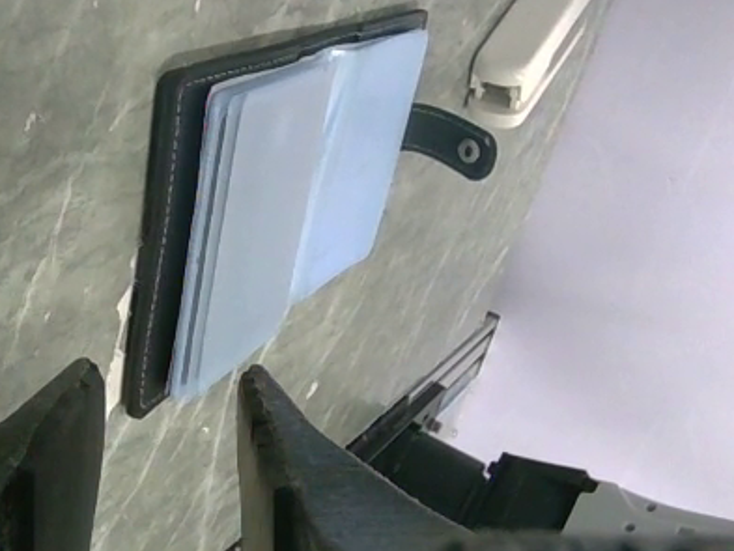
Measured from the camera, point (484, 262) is 0.668 m away.
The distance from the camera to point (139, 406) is 0.230 m.
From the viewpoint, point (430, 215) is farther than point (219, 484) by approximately 0.126 m.
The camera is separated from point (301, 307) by 0.333 m.
